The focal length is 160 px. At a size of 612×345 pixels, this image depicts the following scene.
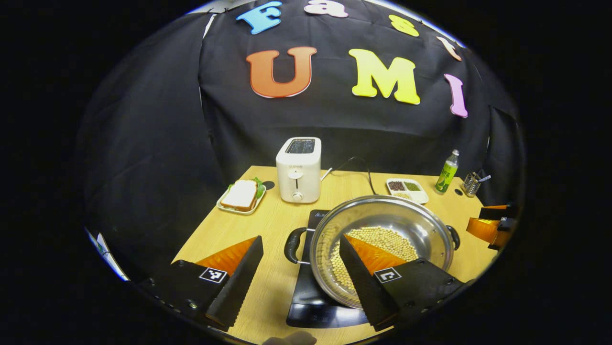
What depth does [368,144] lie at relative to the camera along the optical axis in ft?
1.97

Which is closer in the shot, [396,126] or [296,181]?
[296,181]

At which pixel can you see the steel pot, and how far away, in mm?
(406, 218), 274 mm

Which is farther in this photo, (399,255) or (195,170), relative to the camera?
(195,170)

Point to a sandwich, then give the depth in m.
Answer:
(240,195), 0.420 m

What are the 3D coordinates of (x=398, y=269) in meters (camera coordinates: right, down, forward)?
(0.061, 0.068, 0.068)

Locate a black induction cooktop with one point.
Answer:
(311, 306)

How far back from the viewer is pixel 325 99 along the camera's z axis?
0.52 m

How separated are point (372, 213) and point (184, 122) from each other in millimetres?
779

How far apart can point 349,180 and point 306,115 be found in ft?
1.09

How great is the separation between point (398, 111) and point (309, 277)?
0.70 m

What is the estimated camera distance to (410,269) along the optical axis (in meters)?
0.06

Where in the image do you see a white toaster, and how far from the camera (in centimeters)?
(299, 170), 38.7 centimeters

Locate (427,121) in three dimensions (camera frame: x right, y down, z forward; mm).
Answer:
(566, -290, 497)

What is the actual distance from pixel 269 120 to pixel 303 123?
0.473ft

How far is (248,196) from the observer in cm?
41.8

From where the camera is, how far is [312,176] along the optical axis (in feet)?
1.30

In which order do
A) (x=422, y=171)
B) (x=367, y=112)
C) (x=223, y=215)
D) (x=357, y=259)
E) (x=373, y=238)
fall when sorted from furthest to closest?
(x=422, y=171), (x=367, y=112), (x=223, y=215), (x=373, y=238), (x=357, y=259)

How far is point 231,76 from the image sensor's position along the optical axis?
47.5 centimetres

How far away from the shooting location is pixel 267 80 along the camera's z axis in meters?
0.49

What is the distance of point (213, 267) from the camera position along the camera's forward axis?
0.250 ft
